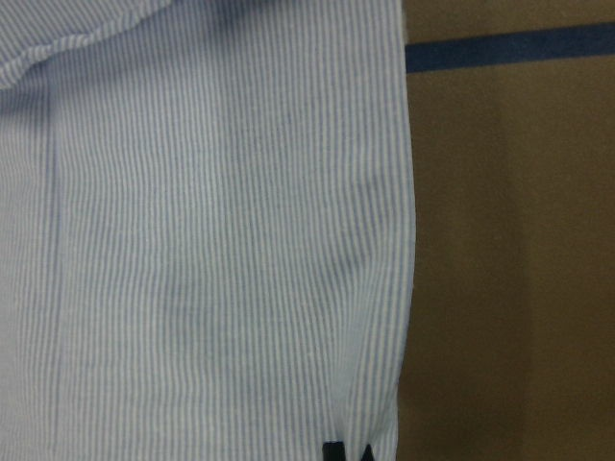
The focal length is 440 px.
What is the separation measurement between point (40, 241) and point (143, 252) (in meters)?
0.050

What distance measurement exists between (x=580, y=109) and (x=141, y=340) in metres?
0.178

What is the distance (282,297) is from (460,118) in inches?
3.52

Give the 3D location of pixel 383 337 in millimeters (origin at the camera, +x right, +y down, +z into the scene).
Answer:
(24, 35, 145)

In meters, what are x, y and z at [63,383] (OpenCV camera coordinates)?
(-0.101, 0.064, 0.183)

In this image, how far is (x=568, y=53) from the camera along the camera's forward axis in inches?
5.65

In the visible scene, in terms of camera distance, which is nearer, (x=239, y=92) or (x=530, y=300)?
(x=530, y=300)

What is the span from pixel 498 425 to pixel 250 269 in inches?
4.10

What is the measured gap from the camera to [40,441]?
0.598 feet

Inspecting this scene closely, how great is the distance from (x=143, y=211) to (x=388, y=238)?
100 millimetres

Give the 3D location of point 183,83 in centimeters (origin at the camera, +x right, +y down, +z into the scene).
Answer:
(-5.0, -5.9, 17.8)

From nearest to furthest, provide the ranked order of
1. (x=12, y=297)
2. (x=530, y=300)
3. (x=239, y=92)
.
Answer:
(x=530, y=300) < (x=239, y=92) < (x=12, y=297)

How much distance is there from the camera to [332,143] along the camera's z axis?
0.524ft

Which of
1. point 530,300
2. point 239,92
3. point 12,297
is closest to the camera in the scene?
point 530,300

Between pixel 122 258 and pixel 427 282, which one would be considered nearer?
pixel 427 282

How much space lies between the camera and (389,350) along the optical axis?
0.145 metres

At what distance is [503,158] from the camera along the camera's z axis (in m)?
0.151

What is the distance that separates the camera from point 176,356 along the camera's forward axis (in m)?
0.172

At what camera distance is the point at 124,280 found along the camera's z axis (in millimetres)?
180

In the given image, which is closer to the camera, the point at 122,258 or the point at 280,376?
the point at 280,376

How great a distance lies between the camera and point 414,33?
0.155m

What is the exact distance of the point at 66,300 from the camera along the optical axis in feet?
0.613
